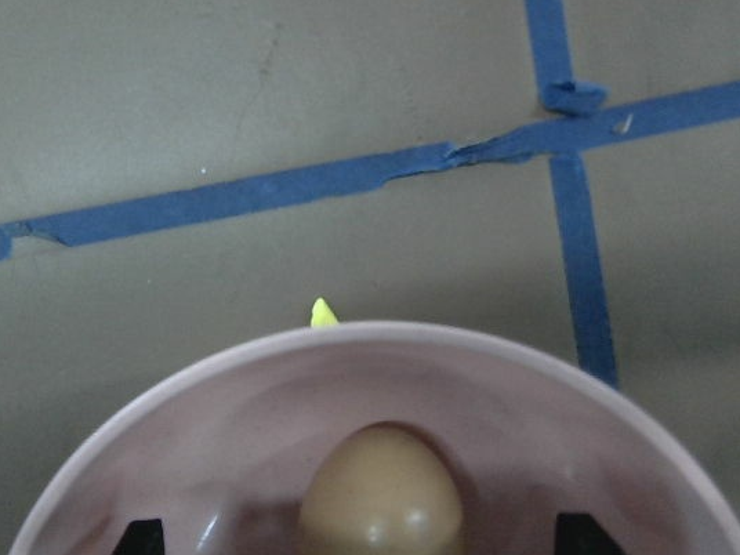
If I'm looking through this camera, how far away is the light-brown egg? Measure in centimetres. Roughly is fine. Number only.
16

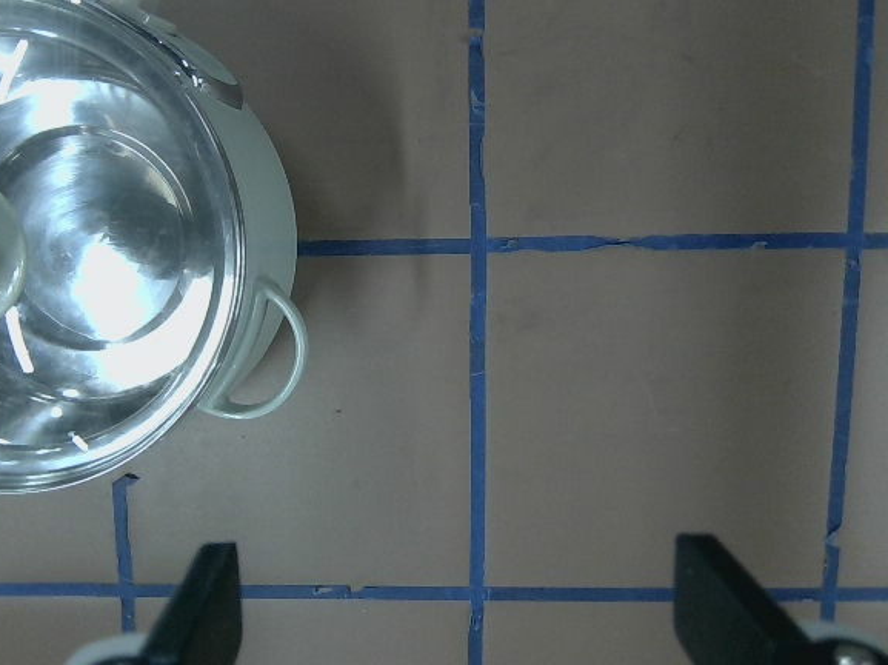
If I'm looking through this camera, how far away is the lid at (34, 94)? Measure in centimetres. Roughly is fine. Number only.
39

